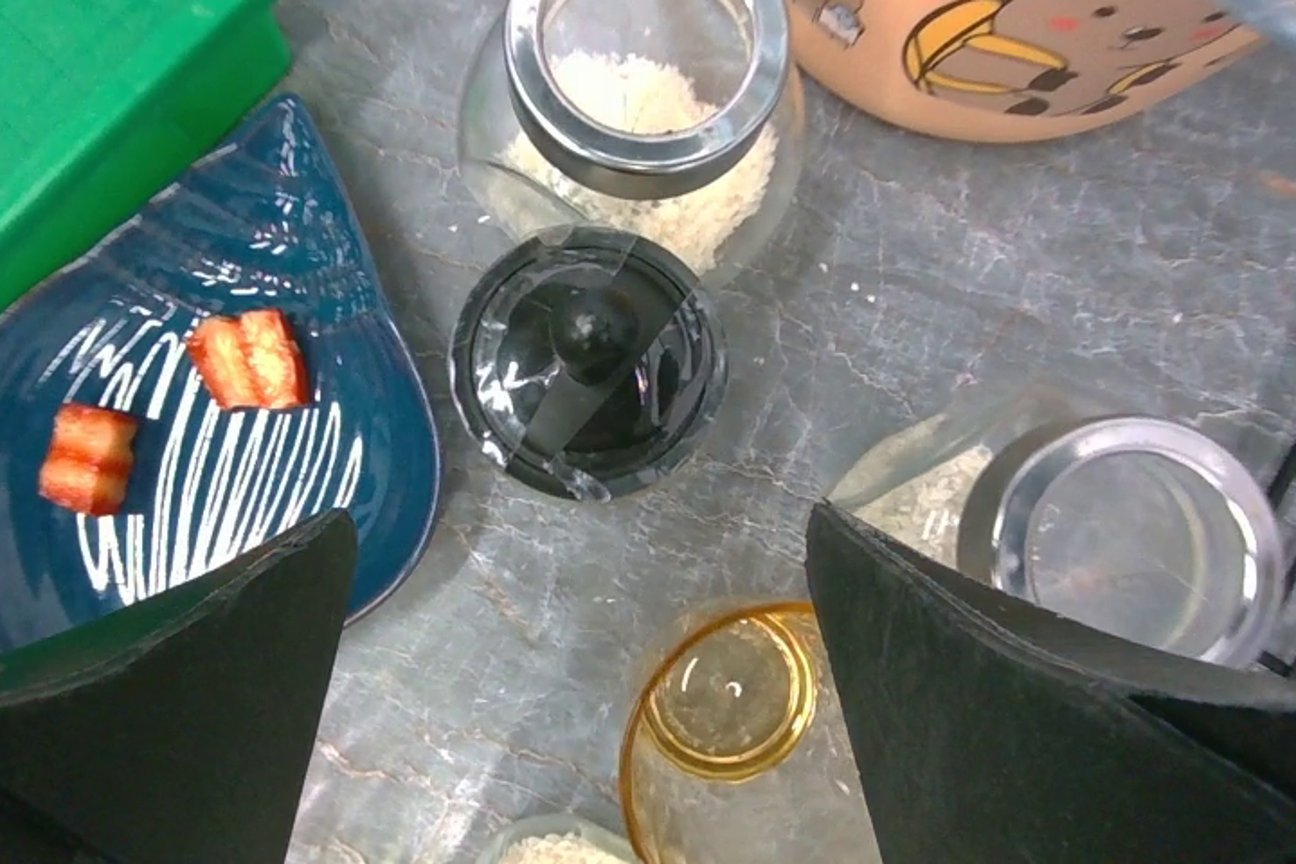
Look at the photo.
The black lid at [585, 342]: which way does the silver-lidded jar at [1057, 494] have to move to get there, right or left? Left
what move in the camera's directions, left/right, up/down and forward/back, gets the black lid at [585, 342] to where the green tray at [24, 108] is? I need it in m. Left 0.204 metres; up 0.103 metres; forward 0.146 metres
Quick check: is the black lid less than 0.036 metres wide? No
Using the green tray at [24, 108] as the baseline, is the silver-lidded jar closer to the camera or farther from it? Closer
Which way in the image, up or down, should the robot move the silver-lidded jar to put it at the green tray at [24, 108]? Up
